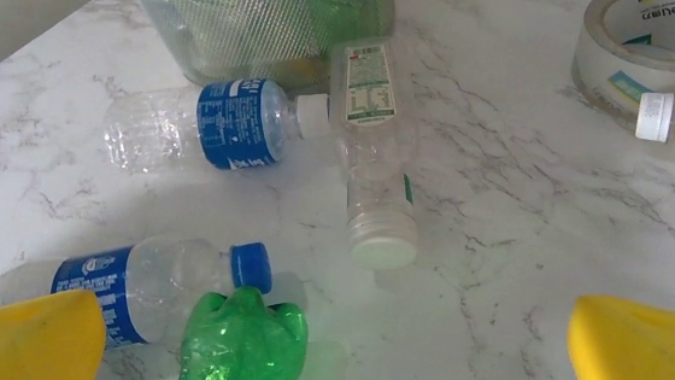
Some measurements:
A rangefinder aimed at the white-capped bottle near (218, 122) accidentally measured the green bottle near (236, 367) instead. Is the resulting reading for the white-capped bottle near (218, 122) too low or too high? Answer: too low
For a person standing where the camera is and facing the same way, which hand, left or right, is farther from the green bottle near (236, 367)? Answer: right
